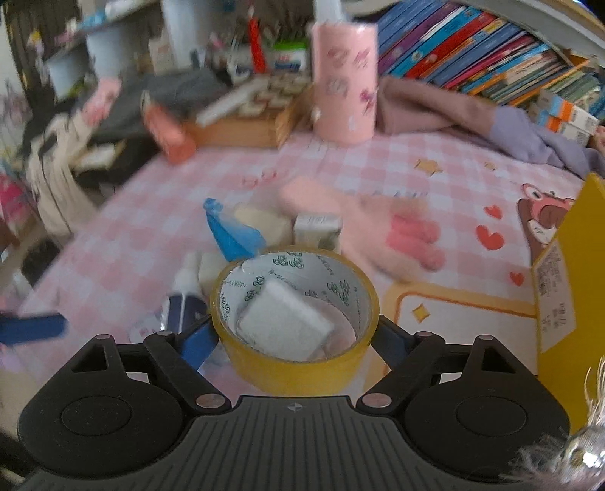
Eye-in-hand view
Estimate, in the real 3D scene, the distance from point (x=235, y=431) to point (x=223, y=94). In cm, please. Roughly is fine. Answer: 48 cm
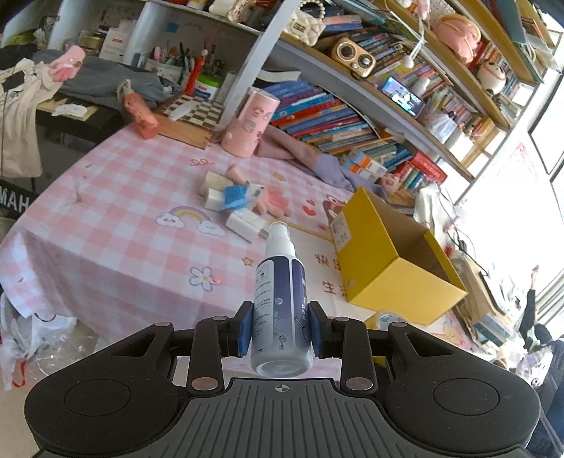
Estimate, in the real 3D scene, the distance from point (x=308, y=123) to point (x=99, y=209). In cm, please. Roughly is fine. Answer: 70 cm
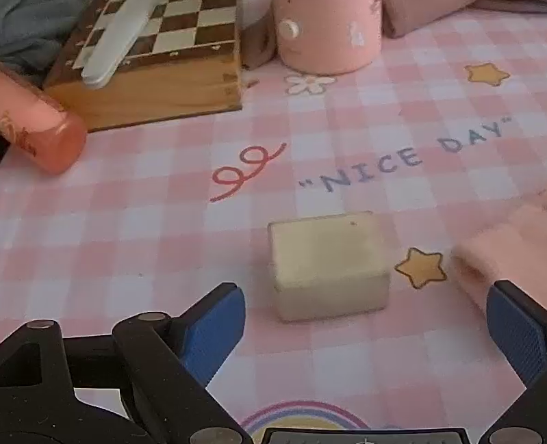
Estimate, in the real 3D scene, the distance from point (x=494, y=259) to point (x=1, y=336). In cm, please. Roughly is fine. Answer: 26 cm
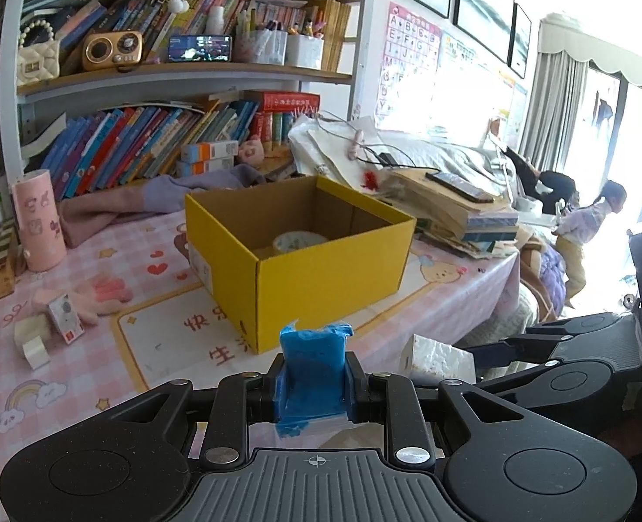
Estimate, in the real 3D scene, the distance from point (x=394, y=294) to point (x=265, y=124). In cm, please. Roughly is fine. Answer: 69 cm
